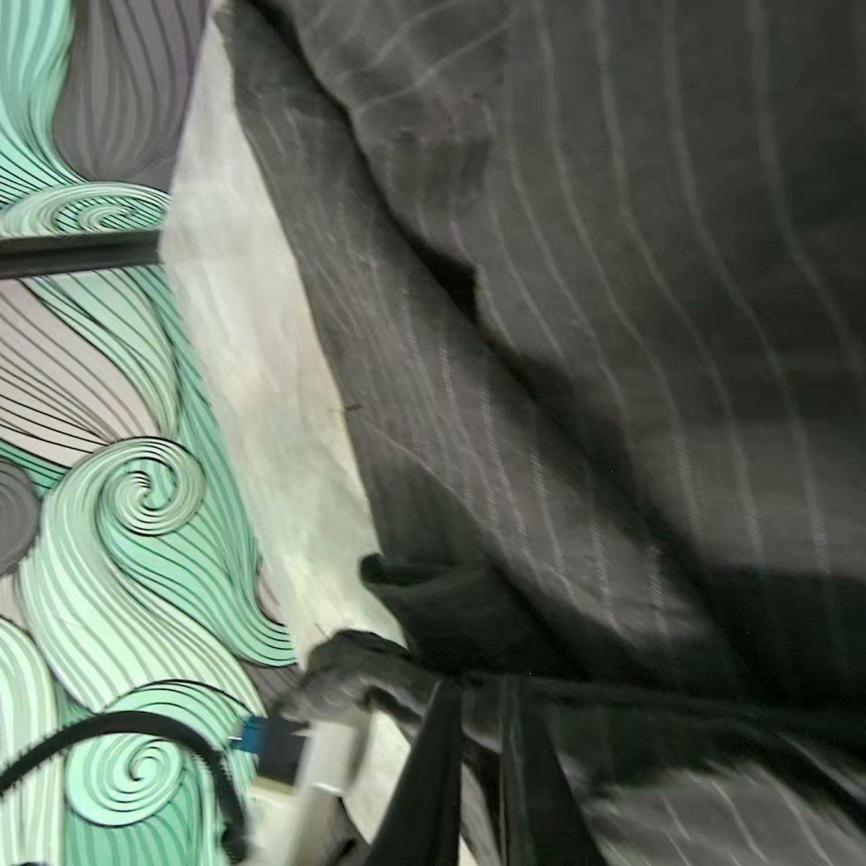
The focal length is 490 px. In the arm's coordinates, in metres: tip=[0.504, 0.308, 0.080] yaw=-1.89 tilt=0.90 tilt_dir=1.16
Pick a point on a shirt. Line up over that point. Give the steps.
Shirt: at (739, 337)
Where the gripper would land: (600, 605)
Gap right in the picture ~ 0.018 m
Gap up in the picture ~ 0.064 m
Picture right, in the arm's axes = (cos(yaw), sin(yaw)) = (cos(-1.89), sin(-1.89)) = (-0.314, -0.949)
Picture up, in the arm's axes = (-sin(yaw), cos(yaw)) = (0.949, -0.314)
Move = gap right * picture right + gap up * picture up = 0.018 * (-0.314, -0.949) + 0.064 * (0.949, -0.314) = (0.055, -0.037) m
New position = tip + move = (0.504, 0.308) + (0.055, -0.037) = (0.559, 0.271) m
Distance to move = sqrt(0.055**2 + (-0.037)**2) = 0.066 m
Lined up before the move (within 0.02 m)? 0.066 >= 0.02, so no
